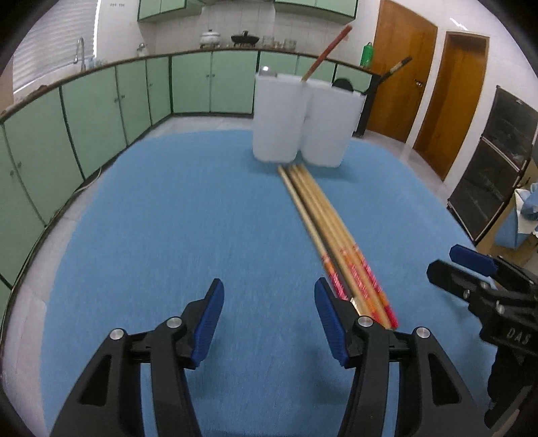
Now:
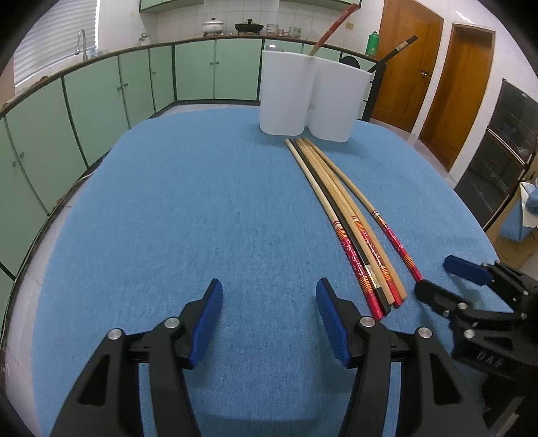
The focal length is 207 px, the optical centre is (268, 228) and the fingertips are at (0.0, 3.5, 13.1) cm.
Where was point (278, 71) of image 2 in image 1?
[271, 98]
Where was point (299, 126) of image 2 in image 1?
[291, 153]
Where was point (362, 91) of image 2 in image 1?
[354, 117]
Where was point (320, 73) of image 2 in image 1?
[313, 98]
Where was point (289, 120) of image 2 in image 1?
[281, 147]
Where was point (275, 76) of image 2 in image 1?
[267, 103]
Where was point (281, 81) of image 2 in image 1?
[274, 108]
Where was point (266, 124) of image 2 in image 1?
[259, 152]
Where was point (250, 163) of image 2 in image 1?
[243, 193]
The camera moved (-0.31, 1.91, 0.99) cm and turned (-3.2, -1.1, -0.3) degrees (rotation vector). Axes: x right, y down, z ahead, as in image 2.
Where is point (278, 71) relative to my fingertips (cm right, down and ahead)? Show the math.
Same point in image 1: (271, 98)
Lens distortion: too large to triangulate
Estimated depth ≈ 19.4 cm
Right of the camera ≈ 1.2 cm
Down from the camera ≈ -18.8 cm
Offset = (right, down, depth) - fingertips = (1.2, -18.8, 19.4) - (0.0, 3.5, 13.1) = (1.2, -22.3, 6.3) cm
If I closed now, would that point be between the fingertips? no
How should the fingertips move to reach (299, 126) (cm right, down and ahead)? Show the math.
Same point in image 1: (291, 153)
Lens distortion: too large to triangulate
Estimated depth ≈ 26.3 cm
Right of the camera ≈ 4.3 cm
Down from the camera ≈ -14.3 cm
Offset = (right, down, depth) - fingertips = (4.3, -14.3, 26.3) - (0.0, 3.5, 13.1) = (4.3, -17.8, 13.2) cm
If I closed now, would that point be between the fingertips? no
